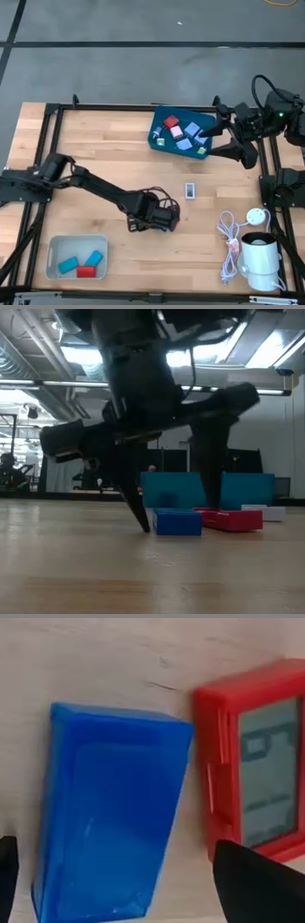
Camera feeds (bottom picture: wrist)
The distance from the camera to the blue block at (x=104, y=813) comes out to 0.094 m.
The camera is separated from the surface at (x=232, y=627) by 0.111 m.
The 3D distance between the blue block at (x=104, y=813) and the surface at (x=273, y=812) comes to 0.059 m.
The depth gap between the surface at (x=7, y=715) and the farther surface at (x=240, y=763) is 0.022 m.
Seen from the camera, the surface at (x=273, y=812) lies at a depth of 0.125 m.
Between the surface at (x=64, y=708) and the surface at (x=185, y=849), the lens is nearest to the surface at (x=64, y=708).
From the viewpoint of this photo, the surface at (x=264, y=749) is 0.114 m away.
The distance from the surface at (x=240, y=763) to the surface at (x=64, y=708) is 0.053 m.
